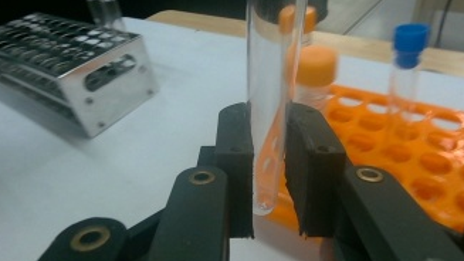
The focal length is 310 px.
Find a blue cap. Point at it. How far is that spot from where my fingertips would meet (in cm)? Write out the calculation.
Where the fingertips would meet: at (269, 151), depth: about 11.2 cm
Blue cap: at (412, 33), depth: about 15.1 cm
Forward = object depth - fingertip depth = 15.1 - 11.2 = 3.9 cm
Right of the fingertips: about 7.4 cm
Down from the fingertips: about -5.6 cm
Total distance = sqrt(forward^2 + right^2 + down^2) = sqrt(3.9^2 + 7.4^2 + (-5.6)^2) = 10.1 cm
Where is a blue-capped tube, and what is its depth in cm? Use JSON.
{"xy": [268, 60], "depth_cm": 6.8}
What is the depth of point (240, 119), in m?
0.09
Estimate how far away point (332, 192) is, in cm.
7.7
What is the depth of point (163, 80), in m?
0.40
